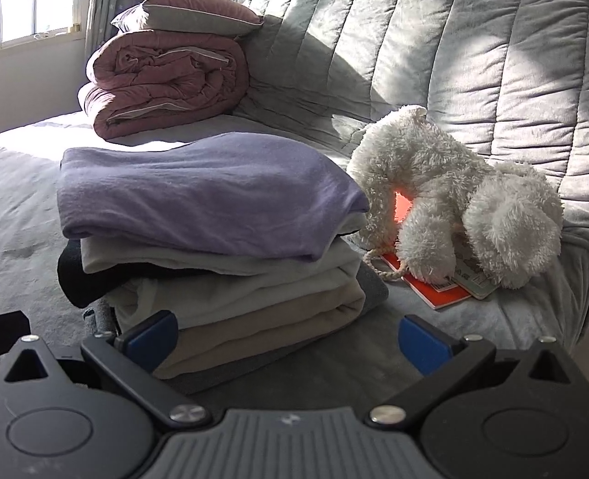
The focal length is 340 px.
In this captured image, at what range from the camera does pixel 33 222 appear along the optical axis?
0.43 metres

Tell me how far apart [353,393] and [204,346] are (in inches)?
4.70

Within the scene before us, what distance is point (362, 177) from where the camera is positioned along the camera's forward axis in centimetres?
41.9

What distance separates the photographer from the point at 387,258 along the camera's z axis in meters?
0.40

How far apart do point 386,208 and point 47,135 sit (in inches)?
44.59

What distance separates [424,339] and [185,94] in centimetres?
103.9

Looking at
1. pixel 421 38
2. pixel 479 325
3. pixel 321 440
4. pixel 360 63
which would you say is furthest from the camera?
pixel 360 63

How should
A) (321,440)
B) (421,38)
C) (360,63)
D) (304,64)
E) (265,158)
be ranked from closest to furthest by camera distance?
(321,440) < (265,158) < (421,38) < (360,63) < (304,64)

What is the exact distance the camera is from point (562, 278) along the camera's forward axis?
0.35 metres

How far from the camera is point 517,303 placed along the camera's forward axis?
328mm

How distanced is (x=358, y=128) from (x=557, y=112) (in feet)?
1.38

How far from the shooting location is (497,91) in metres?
0.45

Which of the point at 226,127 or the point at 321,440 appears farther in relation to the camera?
the point at 226,127

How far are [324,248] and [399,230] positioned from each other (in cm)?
24.4

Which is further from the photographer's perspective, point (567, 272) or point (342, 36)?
point (342, 36)

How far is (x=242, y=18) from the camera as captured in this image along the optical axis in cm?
91.6

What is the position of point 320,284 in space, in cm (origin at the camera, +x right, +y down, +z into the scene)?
(1.9, 3.3, 24.6)

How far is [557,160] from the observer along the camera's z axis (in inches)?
15.62

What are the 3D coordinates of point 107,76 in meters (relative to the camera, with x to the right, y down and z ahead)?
(-0.550, -0.479, 0.811)

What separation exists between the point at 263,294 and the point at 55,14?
2883 millimetres

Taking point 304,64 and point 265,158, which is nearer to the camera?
point 265,158

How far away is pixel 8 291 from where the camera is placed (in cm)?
29.7

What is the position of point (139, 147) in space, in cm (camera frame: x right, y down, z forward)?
(-37.9, -22.4, 75.2)
